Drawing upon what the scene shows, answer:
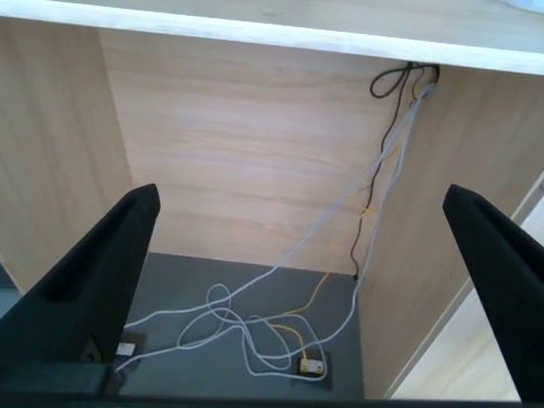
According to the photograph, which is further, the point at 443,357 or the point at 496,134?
the point at 443,357

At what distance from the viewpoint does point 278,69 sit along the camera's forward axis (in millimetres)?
885

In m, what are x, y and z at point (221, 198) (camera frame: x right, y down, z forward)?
(-0.157, -0.016, 1.156)

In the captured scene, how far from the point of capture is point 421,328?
2.426ft

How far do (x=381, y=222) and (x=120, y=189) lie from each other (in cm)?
76.3

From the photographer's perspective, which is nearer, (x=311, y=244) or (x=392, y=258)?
(x=392, y=258)

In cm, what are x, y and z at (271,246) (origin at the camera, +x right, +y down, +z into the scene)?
(-0.3, 14.6, 127.5)

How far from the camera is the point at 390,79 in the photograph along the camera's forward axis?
2.875 feet

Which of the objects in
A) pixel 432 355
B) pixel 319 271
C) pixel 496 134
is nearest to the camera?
pixel 496 134

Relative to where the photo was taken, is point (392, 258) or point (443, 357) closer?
point (443, 357)

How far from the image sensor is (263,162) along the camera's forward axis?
1.054 meters

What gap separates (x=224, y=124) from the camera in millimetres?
987

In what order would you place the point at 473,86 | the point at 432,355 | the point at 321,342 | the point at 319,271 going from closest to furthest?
1. the point at 473,86
2. the point at 432,355
3. the point at 321,342
4. the point at 319,271

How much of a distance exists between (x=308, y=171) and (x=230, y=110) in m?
0.277

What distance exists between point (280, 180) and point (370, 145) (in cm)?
27.2

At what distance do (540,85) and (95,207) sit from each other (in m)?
0.929

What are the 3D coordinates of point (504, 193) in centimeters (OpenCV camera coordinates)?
(33.2, -1.5, 52.2)

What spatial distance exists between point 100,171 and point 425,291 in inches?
31.72

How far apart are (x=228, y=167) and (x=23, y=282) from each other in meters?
0.569

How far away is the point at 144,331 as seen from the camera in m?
1.156

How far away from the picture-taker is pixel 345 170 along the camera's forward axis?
104.4 cm

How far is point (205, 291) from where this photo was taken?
125.1 centimetres

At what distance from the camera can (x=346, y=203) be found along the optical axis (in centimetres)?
111.8
